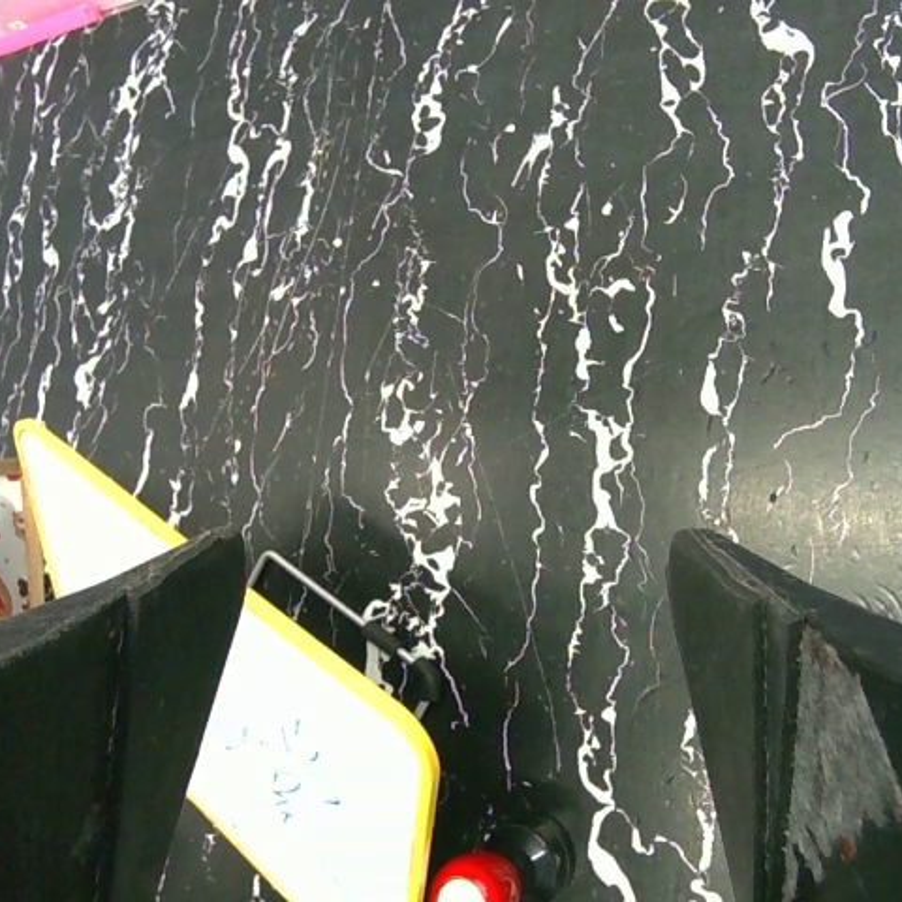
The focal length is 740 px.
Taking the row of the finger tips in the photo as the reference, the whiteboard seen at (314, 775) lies below it.
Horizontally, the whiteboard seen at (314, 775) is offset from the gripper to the left.
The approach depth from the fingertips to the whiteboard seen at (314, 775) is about 15mm.
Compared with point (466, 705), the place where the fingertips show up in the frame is higher.
